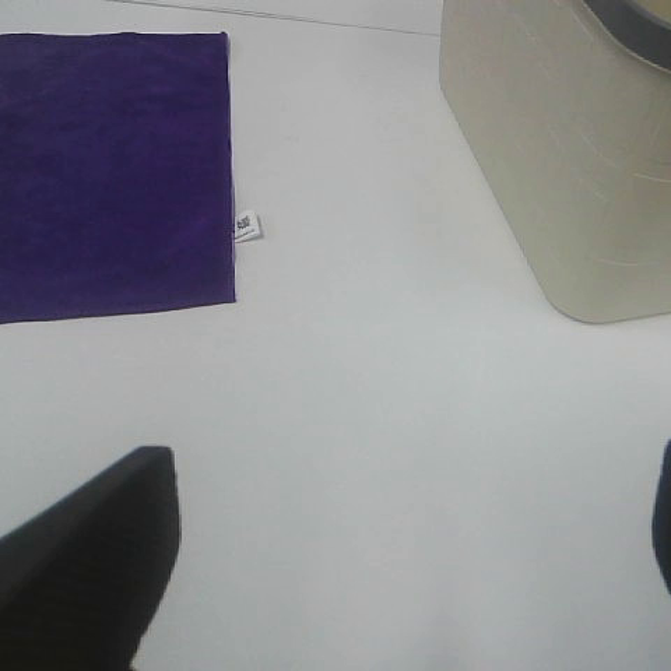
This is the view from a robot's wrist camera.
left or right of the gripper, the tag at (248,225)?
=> Left.
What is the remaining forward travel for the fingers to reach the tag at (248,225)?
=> 37.8 cm.
